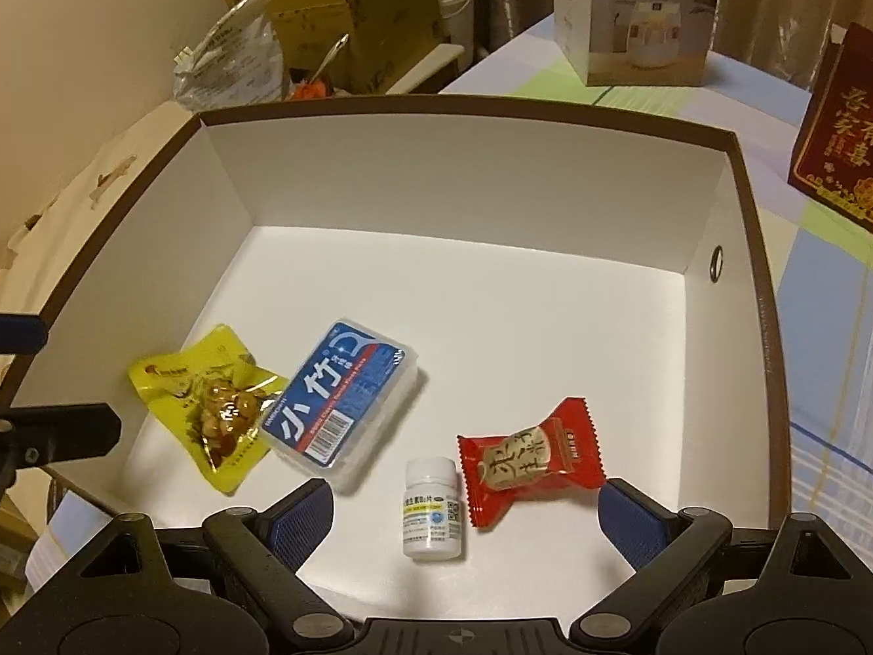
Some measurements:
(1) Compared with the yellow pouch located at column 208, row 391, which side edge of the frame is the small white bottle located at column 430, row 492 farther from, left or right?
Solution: Left
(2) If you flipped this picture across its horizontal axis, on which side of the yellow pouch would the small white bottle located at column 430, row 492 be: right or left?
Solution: Right
